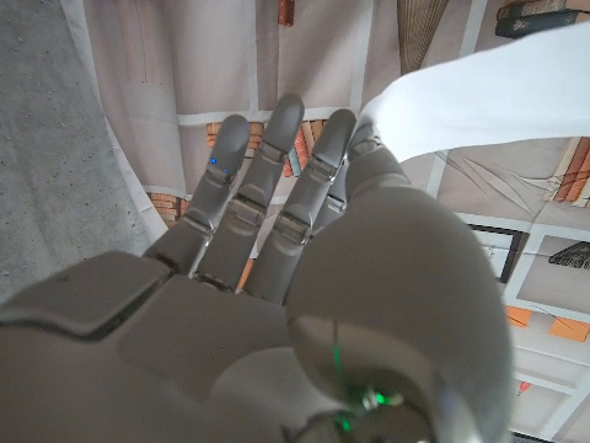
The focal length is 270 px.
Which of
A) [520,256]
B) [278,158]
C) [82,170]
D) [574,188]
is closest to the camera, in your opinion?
[278,158]

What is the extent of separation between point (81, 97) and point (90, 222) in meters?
0.232

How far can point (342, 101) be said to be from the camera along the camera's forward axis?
0.480 m

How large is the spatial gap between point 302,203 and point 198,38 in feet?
1.656

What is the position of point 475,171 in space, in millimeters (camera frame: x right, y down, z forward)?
(298, -75, 464)

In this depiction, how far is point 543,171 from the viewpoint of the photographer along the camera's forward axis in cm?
43.8

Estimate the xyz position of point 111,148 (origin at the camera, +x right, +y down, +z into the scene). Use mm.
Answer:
(-402, -146, 592)

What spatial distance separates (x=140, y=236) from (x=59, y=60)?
14.23 inches

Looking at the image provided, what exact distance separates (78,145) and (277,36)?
43.7 centimetres

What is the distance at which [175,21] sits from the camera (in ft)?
1.611

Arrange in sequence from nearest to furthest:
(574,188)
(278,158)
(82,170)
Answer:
(278,158) < (574,188) < (82,170)

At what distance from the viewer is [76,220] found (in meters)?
0.554

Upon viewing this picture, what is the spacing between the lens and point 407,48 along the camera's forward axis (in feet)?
1.410

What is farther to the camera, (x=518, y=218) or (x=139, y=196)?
(x=139, y=196)

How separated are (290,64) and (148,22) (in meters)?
0.278

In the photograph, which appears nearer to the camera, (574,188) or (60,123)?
(574,188)

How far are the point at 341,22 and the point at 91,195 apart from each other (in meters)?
0.577

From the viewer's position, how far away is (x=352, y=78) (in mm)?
463

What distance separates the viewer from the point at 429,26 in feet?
1.355

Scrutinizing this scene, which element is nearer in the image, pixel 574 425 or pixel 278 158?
pixel 278 158

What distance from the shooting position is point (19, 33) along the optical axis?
0.437 metres

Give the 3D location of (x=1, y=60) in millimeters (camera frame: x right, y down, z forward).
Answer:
(-456, -229, 422)

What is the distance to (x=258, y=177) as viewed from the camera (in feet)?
0.401
